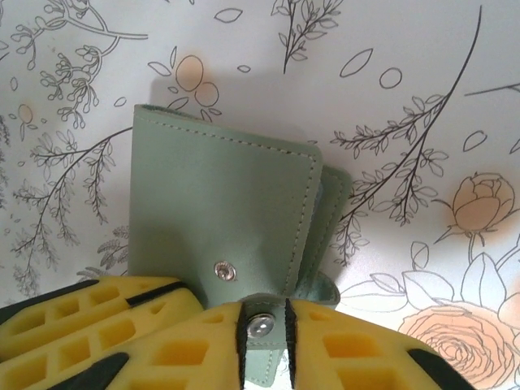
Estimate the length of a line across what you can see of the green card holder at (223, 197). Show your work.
Actual size ≈ 7.7 cm
Opposite edges: (131, 195), (328, 241)
Apparent size = √((328 - 131)² + (241 - 195)²) = 202 px
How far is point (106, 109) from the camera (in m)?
0.134
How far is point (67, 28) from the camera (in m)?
0.128
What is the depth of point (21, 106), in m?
0.150
